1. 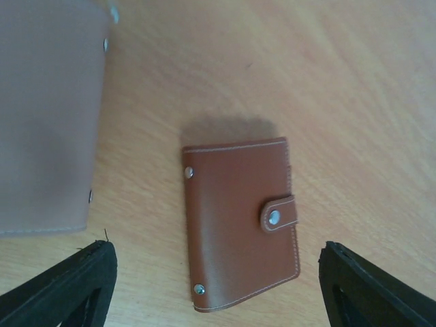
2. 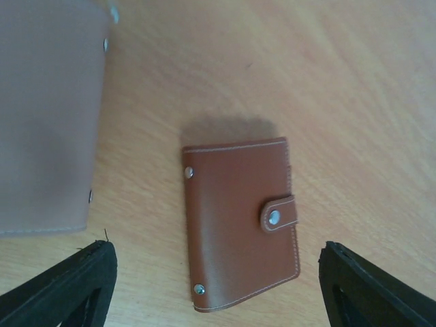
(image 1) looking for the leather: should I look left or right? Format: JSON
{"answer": "left"}
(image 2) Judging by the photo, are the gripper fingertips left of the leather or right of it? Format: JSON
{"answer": "right"}
